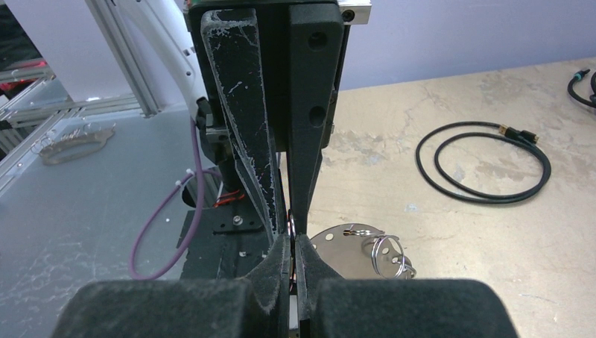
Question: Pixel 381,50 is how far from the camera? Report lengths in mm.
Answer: 643 millimetres.

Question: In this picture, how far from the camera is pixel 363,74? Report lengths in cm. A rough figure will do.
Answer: 67 centimetres.

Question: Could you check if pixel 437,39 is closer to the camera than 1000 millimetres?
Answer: Yes.

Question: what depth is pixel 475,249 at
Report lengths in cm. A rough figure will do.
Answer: 36 centimetres.

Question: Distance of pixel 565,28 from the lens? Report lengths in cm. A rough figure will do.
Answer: 62 centimetres.

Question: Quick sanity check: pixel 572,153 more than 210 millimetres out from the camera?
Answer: Yes.

